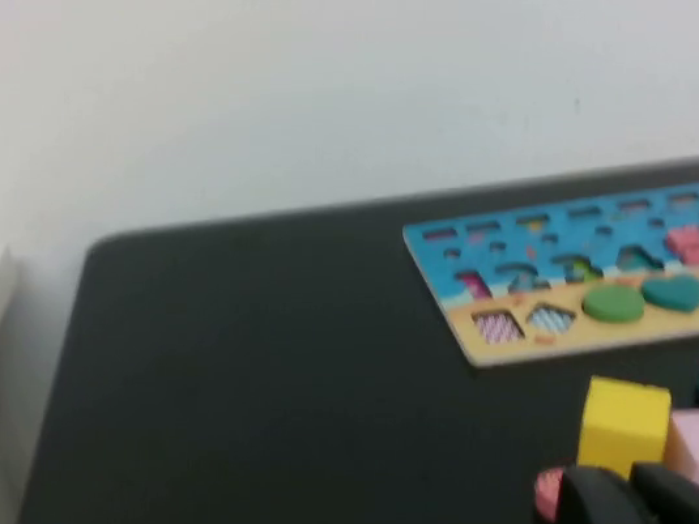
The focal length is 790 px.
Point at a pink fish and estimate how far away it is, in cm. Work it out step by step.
Location: (548, 491)
Opposite edges: (542, 520), (551, 467)
Size in pixels = sqrt((551 - 542)^2 + (520 - 467)^2) = 54 px
True size ≈ 2.7 cm
Distance = focal length * true size / size in pixels = 790 * 2.7 / 54 = 39.5 cm
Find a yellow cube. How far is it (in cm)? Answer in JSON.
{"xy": [625, 421], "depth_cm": 37.5}
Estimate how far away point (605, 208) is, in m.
0.642
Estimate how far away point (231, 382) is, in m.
0.489
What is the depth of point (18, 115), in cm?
62.7
